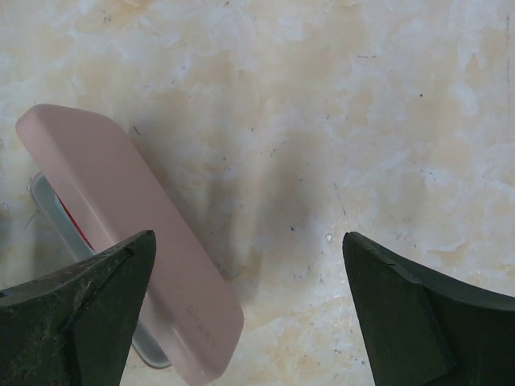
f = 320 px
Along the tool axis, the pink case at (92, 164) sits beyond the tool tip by 34 millimeters.
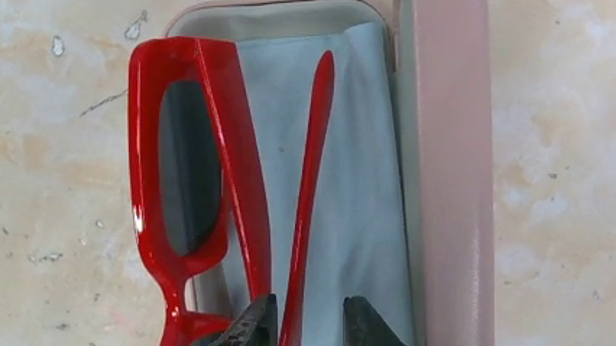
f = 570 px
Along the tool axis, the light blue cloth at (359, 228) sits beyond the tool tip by 29 millimeters.
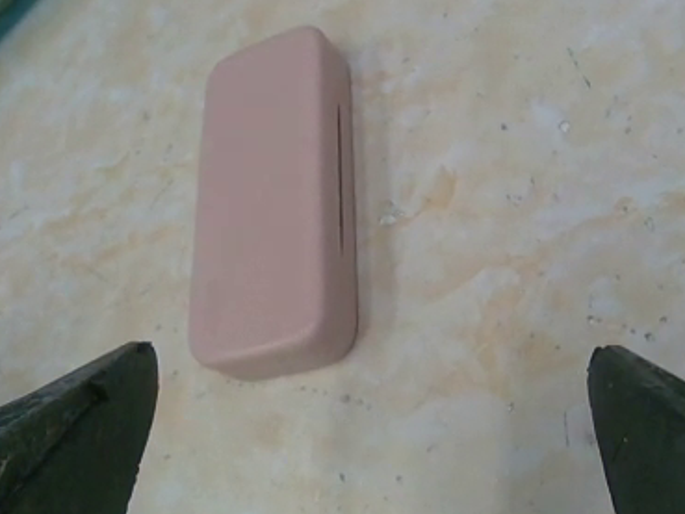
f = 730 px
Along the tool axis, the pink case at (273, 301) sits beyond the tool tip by 95 millimeters.
